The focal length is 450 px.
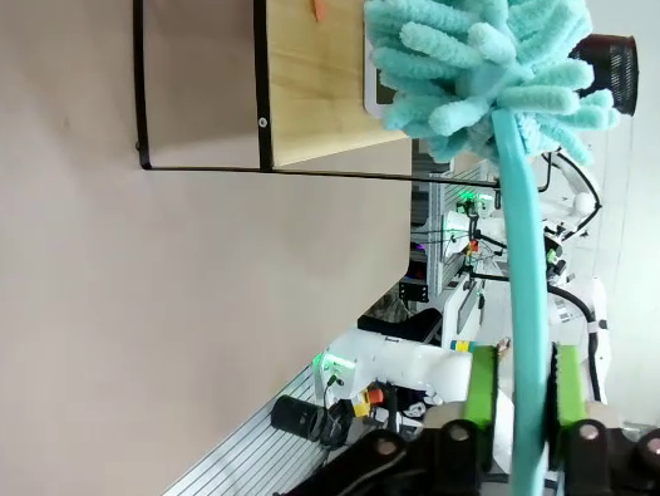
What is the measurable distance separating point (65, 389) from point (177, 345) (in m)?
0.155

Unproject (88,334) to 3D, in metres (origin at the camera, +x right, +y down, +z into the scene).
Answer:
(-0.227, 0.079, 0.379)

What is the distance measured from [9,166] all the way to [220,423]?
420mm

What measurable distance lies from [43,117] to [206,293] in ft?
0.935

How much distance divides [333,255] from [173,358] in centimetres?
40.5

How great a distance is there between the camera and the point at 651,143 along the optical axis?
2.661 meters

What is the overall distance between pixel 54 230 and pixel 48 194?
0.032 meters

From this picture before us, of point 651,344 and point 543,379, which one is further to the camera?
point 651,344

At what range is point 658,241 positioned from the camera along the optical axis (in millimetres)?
2793

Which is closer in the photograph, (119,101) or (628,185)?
(119,101)

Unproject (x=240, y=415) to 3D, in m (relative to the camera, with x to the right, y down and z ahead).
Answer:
(-0.127, 0.234, 0.598)

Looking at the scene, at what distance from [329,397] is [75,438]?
812 mm

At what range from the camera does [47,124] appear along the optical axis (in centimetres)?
31.5

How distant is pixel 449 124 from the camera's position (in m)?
0.127

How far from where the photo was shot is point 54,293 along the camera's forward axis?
0.342 meters

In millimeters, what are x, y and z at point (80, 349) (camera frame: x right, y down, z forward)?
(-232, 93, 371)

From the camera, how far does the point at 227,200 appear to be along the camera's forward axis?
548 mm

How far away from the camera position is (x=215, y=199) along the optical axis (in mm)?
526

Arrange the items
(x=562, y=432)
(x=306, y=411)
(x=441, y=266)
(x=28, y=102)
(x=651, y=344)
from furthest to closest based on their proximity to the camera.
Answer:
1. (x=651, y=344)
2. (x=441, y=266)
3. (x=306, y=411)
4. (x=28, y=102)
5. (x=562, y=432)

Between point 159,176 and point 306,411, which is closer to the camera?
point 159,176

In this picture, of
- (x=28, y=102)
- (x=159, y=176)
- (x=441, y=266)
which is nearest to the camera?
(x=28, y=102)

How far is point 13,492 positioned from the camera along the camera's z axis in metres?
0.281

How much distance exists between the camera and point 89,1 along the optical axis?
0.318 metres
